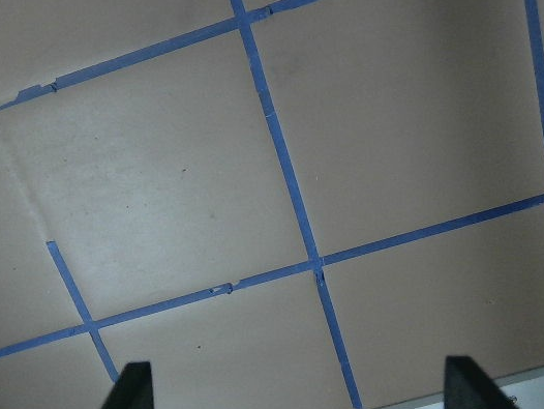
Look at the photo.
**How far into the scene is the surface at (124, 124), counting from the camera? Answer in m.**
0.440 m.

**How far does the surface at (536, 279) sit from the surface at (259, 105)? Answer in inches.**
13.0 in.

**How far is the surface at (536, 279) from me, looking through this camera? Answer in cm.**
49.5 cm.

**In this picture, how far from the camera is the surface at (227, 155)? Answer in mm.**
450 mm.

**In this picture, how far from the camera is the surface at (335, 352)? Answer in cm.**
52.1 cm.

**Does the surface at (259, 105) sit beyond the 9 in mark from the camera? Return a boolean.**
True

